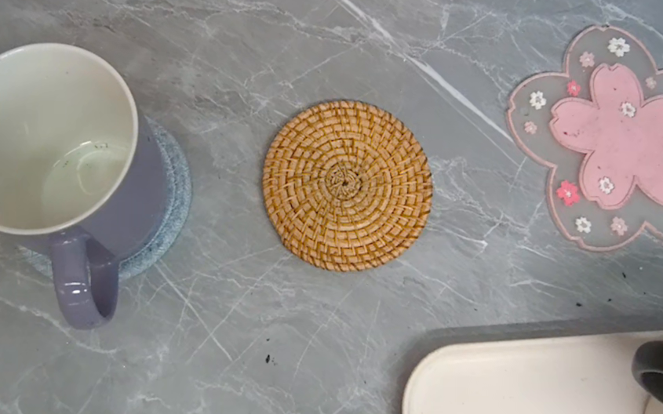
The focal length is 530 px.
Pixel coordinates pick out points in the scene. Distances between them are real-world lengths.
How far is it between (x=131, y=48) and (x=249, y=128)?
9.6cm

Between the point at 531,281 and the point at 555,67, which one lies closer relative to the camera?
the point at 531,281

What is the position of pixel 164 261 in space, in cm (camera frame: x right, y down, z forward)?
(-10.1, 3.1, 31.6)

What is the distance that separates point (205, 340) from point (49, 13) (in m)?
0.23

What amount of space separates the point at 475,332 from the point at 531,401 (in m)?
0.05

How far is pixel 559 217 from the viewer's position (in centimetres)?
34.1

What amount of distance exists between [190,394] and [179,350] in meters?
0.02

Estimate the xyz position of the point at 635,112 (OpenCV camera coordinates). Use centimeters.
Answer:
(20.7, -5.9, 36.6)

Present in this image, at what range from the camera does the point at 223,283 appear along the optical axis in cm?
31.5

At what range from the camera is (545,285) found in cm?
32.7

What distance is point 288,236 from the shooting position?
12.61 inches

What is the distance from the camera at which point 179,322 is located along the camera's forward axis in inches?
12.05

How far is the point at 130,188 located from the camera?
0.24m

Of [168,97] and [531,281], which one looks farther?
[168,97]

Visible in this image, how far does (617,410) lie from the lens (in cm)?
30.5

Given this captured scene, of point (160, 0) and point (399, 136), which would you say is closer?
point (399, 136)

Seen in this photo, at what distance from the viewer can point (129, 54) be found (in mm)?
356

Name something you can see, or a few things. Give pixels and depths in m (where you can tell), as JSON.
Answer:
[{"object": "pale-blue coaster", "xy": [173, 183]}, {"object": "rattan coaster", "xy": [345, 185], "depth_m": 0.334}, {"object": "pink coaster", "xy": [618, 138], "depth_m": 0.360}, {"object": "lavender cup", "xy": [45, 142]}]
